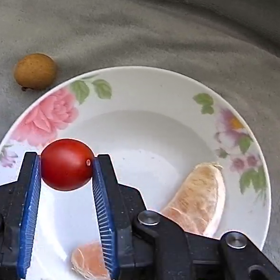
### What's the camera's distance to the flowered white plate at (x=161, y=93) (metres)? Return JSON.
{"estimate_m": 0.183}

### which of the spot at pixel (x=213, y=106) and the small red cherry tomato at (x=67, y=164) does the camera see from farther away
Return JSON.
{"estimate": "spot at pixel (x=213, y=106)"}

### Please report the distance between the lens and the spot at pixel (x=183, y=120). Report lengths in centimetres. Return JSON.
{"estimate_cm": 18.7}

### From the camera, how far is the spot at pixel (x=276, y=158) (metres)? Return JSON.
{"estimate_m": 0.203}

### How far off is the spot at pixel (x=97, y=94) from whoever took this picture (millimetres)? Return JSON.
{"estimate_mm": 182}

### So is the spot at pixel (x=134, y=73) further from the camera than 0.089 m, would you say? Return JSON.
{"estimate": true}

